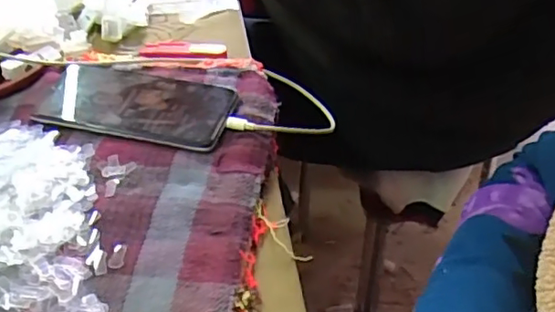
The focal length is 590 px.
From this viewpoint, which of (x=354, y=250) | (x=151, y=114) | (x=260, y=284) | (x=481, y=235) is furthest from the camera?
(x=354, y=250)

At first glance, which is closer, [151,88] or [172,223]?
[172,223]

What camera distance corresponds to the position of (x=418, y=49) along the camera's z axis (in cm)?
63.7

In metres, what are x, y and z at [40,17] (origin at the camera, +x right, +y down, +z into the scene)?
(-0.236, -0.138, 0.588)

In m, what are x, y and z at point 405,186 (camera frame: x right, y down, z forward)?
(0.195, 0.047, 0.900)

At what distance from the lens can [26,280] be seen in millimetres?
366

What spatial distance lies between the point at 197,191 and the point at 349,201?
105.5 cm

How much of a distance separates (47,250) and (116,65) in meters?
0.216

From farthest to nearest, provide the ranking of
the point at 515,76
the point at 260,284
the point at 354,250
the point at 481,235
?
the point at 354,250 → the point at 515,76 → the point at 260,284 → the point at 481,235

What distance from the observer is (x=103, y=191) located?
42.8 centimetres

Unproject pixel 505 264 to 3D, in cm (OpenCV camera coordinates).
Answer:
(11.7, 5.6, 30.3)

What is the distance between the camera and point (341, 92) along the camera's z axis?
662mm

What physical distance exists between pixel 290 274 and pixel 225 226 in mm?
54

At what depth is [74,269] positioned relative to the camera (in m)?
0.376

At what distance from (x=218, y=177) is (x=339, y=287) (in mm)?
887

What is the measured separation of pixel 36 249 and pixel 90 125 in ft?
0.404

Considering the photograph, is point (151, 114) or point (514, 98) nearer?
point (151, 114)

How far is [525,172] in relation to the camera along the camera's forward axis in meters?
0.362

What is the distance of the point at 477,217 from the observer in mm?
349

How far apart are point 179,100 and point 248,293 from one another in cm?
18.8

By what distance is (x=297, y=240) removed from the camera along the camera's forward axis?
1275mm

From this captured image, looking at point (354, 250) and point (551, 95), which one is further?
point (354, 250)

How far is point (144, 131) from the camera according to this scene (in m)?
0.462
